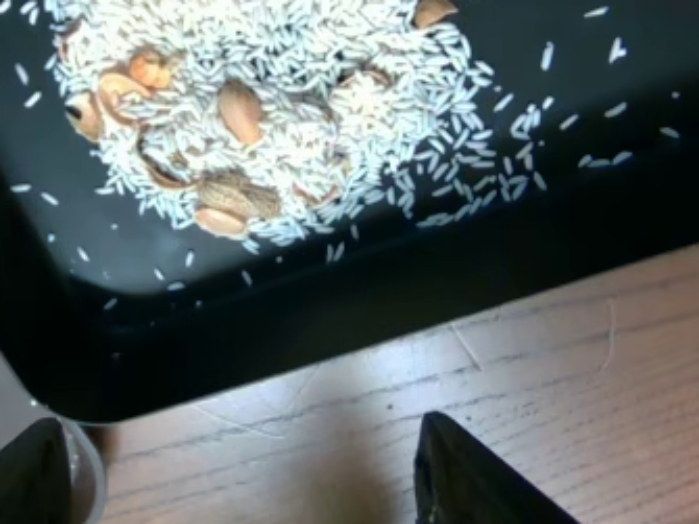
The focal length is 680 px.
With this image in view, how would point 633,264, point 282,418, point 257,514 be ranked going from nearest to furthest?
point 633,264
point 282,418
point 257,514

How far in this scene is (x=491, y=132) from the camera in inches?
8.74

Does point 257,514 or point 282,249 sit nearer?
point 282,249

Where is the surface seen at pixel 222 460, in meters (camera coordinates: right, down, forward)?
(-0.053, 0.082, 0.279)

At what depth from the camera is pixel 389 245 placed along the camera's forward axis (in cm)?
23.7

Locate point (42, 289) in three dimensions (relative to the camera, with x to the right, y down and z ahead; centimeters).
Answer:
(-10.8, 1.0, 22.6)

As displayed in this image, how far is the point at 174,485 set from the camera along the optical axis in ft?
0.930

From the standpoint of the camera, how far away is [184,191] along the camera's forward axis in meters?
0.218

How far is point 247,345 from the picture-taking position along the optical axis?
22.5 cm

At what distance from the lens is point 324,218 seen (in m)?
0.229

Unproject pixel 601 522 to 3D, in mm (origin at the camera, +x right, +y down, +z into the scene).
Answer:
(103, 109, 311)

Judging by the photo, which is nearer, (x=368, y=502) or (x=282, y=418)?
(x=282, y=418)

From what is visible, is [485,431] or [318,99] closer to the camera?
[318,99]

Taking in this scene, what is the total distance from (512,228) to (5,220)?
169mm

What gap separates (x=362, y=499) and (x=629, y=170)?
0.166 m

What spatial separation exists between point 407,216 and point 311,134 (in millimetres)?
44

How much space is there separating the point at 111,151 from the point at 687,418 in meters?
0.238

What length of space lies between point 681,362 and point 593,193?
0.277 ft

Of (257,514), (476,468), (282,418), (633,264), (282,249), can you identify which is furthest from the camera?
(257,514)

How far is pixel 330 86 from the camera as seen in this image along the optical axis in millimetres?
207

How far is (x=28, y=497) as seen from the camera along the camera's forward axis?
78 millimetres

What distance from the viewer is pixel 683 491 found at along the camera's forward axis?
0.305 metres

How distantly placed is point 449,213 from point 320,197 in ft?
0.143
